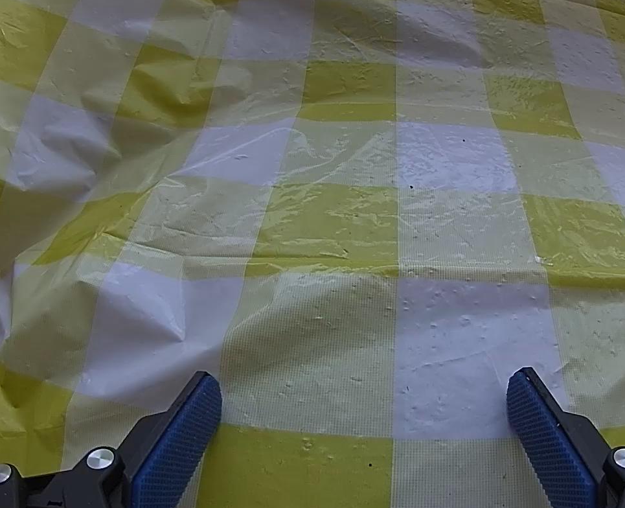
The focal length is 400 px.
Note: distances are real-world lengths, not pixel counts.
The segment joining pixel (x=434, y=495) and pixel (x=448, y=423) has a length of 2.3 cm.
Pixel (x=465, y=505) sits 9.1 cm from the camera.
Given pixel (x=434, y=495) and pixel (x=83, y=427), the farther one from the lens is pixel (x=83, y=427).
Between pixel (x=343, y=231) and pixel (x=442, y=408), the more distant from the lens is pixel (x=343, y=231).
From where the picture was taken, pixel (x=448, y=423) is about 10.7 cm away.
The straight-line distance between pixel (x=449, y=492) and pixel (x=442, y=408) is 2.7 cm.
